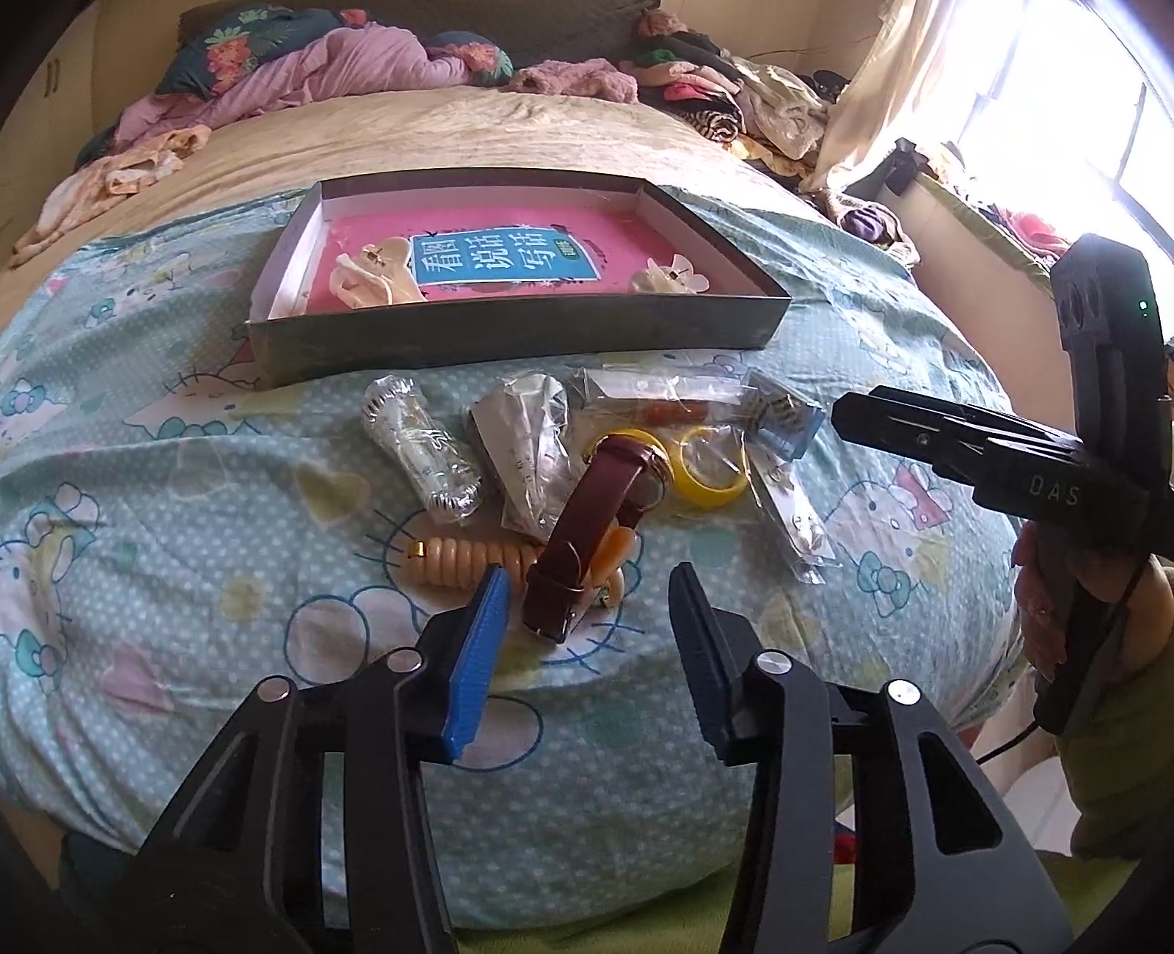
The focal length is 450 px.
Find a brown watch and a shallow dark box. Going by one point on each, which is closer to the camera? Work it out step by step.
Brown watch: pixel (625, 478), depth: about 14.1 cm
Shallow dark box: pixel (739, 316), depth: about 24.8 cm
Depths: 14.1 < 24.8
Answer: brown watch
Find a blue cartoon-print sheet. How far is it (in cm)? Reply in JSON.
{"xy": [202, 531], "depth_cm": 12.8}
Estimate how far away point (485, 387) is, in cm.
20.2
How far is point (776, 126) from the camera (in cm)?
125.1
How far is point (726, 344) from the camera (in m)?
0.265
